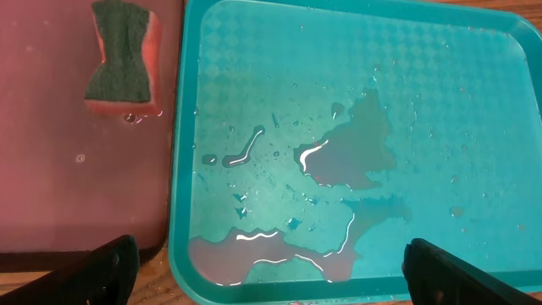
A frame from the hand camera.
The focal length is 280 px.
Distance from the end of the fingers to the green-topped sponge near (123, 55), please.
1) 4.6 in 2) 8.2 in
2
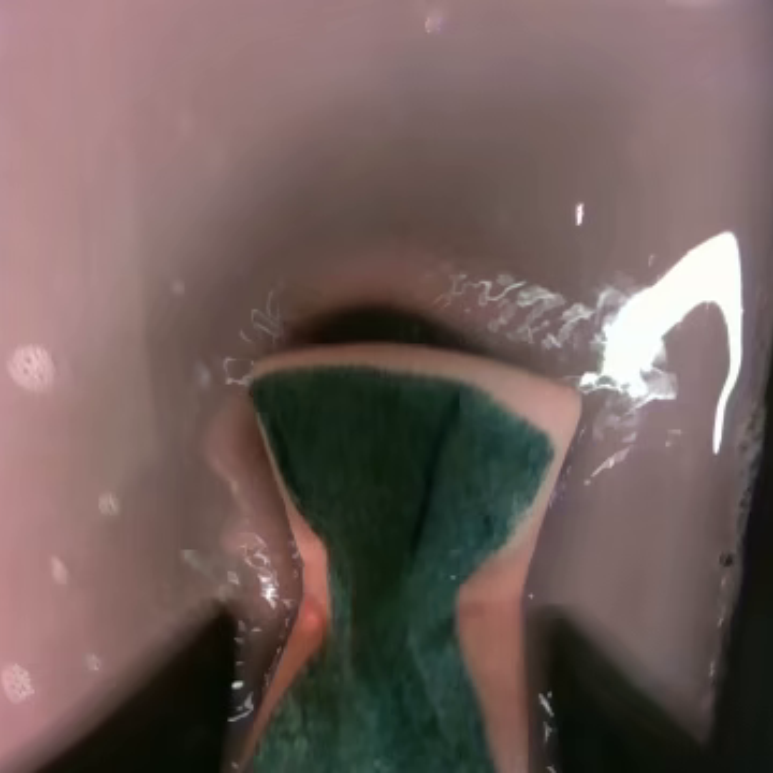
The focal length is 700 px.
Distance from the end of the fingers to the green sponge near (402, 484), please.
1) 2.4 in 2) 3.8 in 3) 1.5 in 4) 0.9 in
4
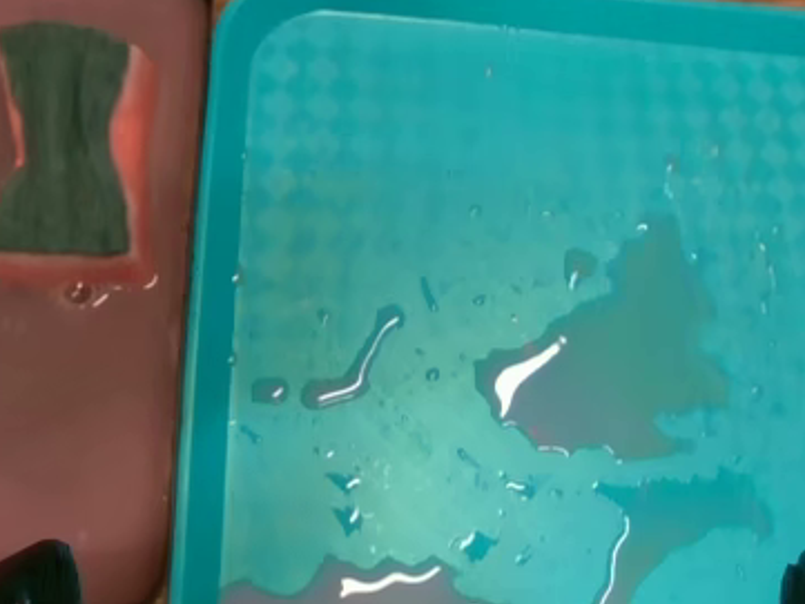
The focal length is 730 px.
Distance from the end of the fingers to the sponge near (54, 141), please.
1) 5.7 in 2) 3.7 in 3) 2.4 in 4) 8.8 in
4
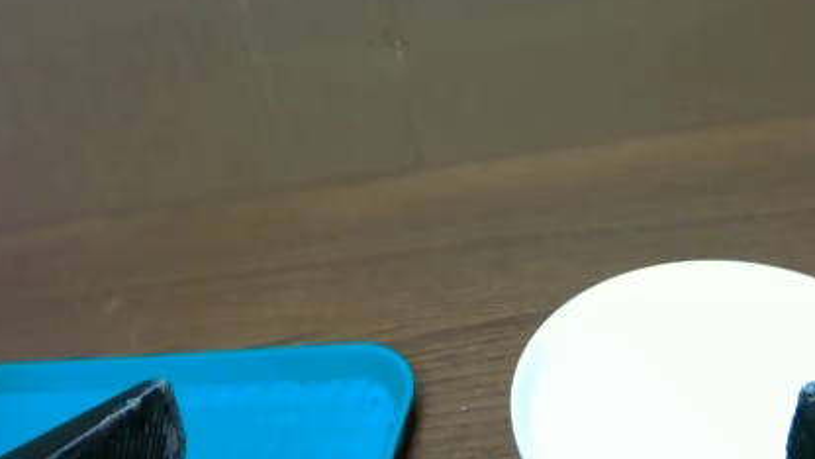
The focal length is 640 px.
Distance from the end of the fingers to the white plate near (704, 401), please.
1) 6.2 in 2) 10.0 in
2
